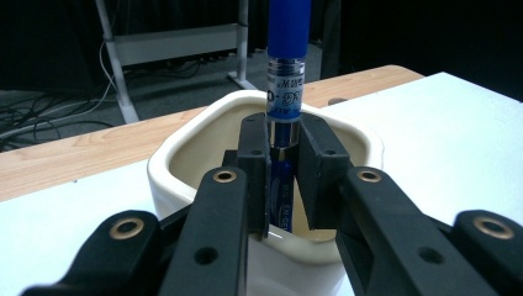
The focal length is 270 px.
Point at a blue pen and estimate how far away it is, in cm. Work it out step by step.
Location: (284, 111)
Edges: (266, 114), (298, 115)
Apparent size = sqrt((298 - 266)^2 + (115 - 114)^2) = 32 px
True size: about 1.0 cm
Distance from the camera = focal length * true size / apparent size = 270 * 1.0 / 32 = 8.4 cm
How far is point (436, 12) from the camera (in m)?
1.006
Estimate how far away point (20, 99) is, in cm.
155.2
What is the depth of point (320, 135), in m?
0.086
